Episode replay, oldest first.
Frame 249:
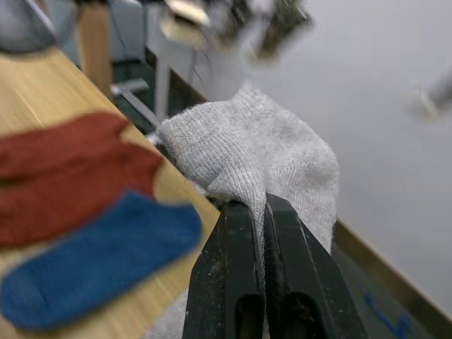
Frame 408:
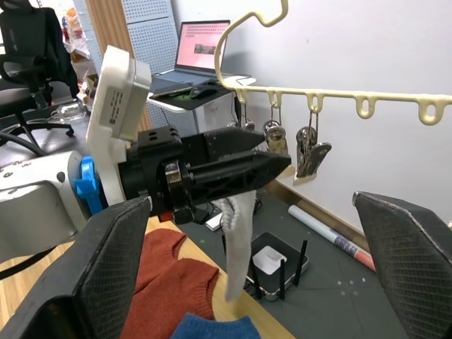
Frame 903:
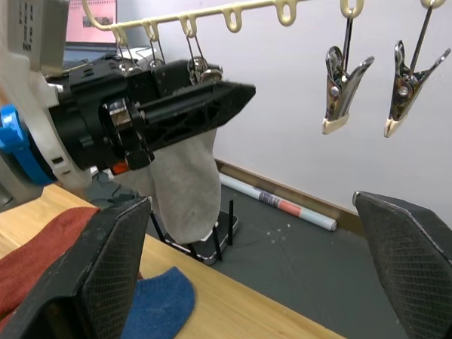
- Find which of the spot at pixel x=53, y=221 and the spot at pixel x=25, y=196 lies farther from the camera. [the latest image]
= spot at pixel x=53, y=221
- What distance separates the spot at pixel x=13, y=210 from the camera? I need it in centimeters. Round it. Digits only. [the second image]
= 17
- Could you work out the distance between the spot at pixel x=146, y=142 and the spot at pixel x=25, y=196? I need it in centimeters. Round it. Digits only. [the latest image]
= 7
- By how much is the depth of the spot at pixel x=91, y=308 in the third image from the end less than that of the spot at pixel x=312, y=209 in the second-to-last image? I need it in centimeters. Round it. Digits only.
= 103
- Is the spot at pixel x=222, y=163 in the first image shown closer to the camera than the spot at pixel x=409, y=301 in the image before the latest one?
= No
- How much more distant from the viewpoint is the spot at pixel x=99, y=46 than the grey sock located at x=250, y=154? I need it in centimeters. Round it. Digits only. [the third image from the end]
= 35
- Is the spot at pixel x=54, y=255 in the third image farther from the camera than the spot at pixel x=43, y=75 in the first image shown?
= No
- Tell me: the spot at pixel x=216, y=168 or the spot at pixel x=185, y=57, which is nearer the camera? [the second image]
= spot at pixel x=216, y=168
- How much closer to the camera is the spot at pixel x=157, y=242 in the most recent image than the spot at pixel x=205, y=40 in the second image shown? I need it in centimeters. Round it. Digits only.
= 90
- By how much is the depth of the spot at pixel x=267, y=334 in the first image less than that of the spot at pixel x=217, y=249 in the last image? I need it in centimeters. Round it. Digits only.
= 93
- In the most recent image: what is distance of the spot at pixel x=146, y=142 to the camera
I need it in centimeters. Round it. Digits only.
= 16
